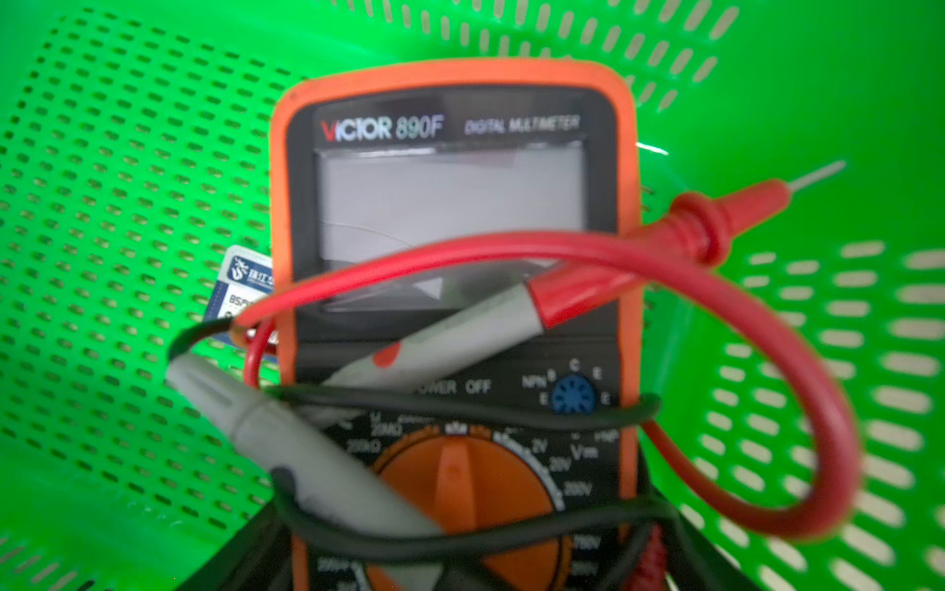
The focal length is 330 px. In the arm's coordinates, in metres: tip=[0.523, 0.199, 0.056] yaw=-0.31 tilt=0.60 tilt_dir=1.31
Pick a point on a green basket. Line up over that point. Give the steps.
Green basket: at (142, 89)
Spot straight below the gripper: (468, 482)
Offset right in the picture ≈ -0.180 m
Offset up in the picture ≈ 0.162 m
Picture right, in the arm's axes = (cos(yaw), sin(yaw)) = (cos(-0.31), sin(-0.31)) = (0.952, -0.305)
Picture up, in the arm's axes = (-sin(yaw), cos(yaw)) = (0.305, 0.952)
Move = offset right × picture right + offset up × picture up = -0.180 × (0.952, -0.305) + 0.162 × (0.305, 0.952) = (-0.122, 0.209) m
Goal = tip + move = (0.523, 0.199) + (-0.122, 0.209) = (0.401, 0.408) m
Length of the move = √((-0.122)² + 0.209²) = 0.242 m
Lined up before the move (within 0.02 m)? 0.242 ≥ 0.02, so no
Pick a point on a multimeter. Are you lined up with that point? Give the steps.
Multimeter: at (425, 152)
Spot straight below the gripper: (468, 482)
Offset right in the picture ≈ -0.011 m
Offset up in the picture ≈ 0.080 m
Picture right, in the arm's axes = (cos(yaw), sin(yaw)) = (cos(-0.31), sin(-0.31)) = (0.952, -0.305)
Picture up, in the arm's axes = (-sin(yaw), cos(yaw)) = (0.305, 0.952)
Move = offset right × picture right + offset up × picture up = -0.011 × (0.952, -0.305) + 0.080 × (0.305, 0.952) = (0.014, 0.080) m
Goal = tip + move = (0.523, 0.199) + (0.014, 0.080) = (0.537, 0.279) m
Length of the move = √(0.014² + 0.080²) = 0.081 m
Lined up (within 0.02 m)? 0.081 ≥ 0.02, so no
